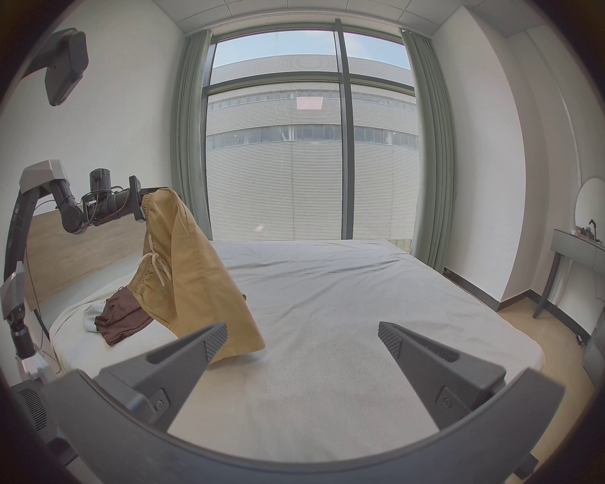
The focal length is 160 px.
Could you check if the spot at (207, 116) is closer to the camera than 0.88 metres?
No
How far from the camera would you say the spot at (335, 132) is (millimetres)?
1374
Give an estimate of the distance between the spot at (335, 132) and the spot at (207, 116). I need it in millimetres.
1363
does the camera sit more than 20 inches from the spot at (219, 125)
Yes
